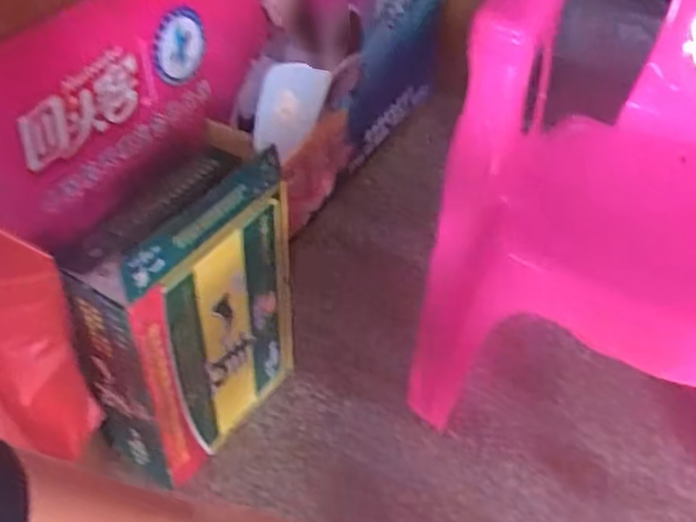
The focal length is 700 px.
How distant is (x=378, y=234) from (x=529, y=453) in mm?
523

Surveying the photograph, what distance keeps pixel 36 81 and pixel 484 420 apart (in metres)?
0.798

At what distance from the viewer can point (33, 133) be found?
0.658m

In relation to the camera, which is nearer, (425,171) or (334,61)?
(334,61)

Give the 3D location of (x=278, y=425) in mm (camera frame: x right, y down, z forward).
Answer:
(-107, 253, 1065)

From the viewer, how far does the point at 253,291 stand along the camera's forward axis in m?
0.900

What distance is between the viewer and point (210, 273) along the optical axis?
0.792 m

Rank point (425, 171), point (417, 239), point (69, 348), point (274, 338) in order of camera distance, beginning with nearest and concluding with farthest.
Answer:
1. point (69, 348)
2. point (274, 338)
3. point (417, 239)
4. point (425, 171)

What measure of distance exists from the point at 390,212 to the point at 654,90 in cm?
56.4

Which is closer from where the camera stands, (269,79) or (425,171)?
(269,79)

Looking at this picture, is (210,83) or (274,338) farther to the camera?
(274,338)

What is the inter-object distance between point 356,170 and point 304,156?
0.887 ft

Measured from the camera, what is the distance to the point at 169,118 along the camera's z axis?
82.8 cm

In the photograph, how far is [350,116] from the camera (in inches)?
48.79

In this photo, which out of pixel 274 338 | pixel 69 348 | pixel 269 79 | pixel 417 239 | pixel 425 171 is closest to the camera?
pixel 269 79

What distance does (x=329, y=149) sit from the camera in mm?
1209

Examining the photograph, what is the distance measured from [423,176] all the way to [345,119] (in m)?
0.347

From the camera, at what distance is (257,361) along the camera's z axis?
3.326 feet

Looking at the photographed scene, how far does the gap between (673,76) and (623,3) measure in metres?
1.280

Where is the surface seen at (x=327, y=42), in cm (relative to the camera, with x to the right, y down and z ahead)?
(-3.0, -32.2, 102.9)

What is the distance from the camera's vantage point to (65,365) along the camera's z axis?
0.809 metres

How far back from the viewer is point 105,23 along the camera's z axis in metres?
0.656

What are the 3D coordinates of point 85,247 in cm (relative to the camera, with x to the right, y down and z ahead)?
(-28.1, -1.5, 74.3)
